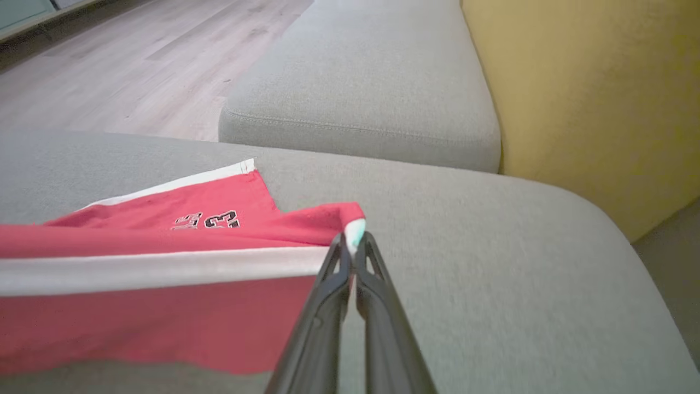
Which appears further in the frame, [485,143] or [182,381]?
[485,143]

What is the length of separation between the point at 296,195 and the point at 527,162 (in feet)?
1.333

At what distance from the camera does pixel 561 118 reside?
0.391 meters

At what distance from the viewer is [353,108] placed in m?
0.494

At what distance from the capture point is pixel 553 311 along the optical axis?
242mm

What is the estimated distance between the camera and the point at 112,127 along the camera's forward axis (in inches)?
40.67

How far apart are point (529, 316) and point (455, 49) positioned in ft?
2.202

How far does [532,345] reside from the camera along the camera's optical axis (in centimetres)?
22.2

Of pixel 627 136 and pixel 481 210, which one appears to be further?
pixel 627 136

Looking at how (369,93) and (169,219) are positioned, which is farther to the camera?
(369,93)

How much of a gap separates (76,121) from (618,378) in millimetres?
1679

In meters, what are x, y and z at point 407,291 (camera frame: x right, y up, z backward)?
(0.051, -0.066, -0.243)

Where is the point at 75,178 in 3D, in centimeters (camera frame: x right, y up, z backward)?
(-34.4, 5.1, -32.4)

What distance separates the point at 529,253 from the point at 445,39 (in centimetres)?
65.5

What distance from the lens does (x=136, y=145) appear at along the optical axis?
37.8 centimetres

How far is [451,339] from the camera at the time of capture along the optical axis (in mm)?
220

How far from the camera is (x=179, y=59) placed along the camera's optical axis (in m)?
1.417

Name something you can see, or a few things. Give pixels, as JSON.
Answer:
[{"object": "shorts", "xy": [164, 317]}]
